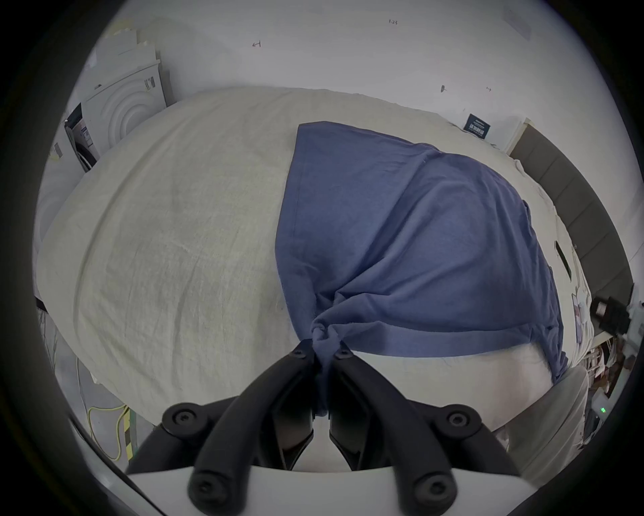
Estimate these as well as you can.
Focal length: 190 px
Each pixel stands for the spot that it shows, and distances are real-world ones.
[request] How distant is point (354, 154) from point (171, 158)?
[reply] The distance separating point (171, 158) and point (354, 154) is roughly 36.6 cm.
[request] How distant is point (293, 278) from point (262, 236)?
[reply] The distance separating point (262, 236) and point (293, 278) is roughly 6.5 cm.
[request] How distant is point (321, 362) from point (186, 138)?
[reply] The distance separating point (186, 138) and point (321, 362) is roughly 51.6 cm.
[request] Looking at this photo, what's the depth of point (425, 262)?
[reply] The z-distance from the camera to point (425, 262) is 20.2 cm.
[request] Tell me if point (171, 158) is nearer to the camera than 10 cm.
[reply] no
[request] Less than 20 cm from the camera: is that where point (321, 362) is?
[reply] yes
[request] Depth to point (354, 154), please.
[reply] The estimated depth of point (354, 154) from the camera is 30.1 cm.
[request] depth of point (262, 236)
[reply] Point (262, 236) sits 20.5 cm from the camera.
